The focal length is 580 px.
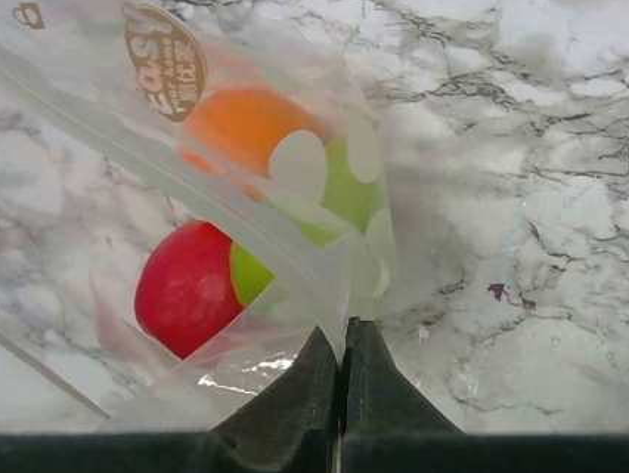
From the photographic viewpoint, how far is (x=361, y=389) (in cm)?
9.5

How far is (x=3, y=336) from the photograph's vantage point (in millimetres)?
444

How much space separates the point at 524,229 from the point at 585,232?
0.029 m

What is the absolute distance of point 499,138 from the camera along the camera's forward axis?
288 mm

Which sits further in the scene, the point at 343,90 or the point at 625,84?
the point at 343,90

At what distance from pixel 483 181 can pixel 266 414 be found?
0.232m

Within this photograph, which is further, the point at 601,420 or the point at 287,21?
the point at 287,21

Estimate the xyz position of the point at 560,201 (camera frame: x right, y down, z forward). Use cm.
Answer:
(12.1, -1.7, 27.5)

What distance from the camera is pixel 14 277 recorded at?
43.8cm

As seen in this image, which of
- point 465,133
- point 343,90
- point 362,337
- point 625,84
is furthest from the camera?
point 343,90

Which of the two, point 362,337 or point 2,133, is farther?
point 2,133

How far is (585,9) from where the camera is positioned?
10.63 inches

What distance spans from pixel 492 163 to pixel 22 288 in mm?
340

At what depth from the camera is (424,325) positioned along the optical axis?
0.304 m

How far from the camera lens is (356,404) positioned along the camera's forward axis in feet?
0.292

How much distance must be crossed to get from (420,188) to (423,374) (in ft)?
0.328

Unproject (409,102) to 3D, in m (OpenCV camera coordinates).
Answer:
(0.051, -0.071, 0.308)

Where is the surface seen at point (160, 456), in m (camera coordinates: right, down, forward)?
(-0.009, 0.012, 0.033)

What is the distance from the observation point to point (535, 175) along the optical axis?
28.0 centimetres

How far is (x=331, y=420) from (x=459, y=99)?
0.244 m

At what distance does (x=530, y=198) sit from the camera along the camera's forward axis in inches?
11.05

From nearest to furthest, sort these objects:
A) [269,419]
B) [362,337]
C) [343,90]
1. [269,419]
2. [362,337]
3. [343,90]

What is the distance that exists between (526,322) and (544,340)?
0.012m
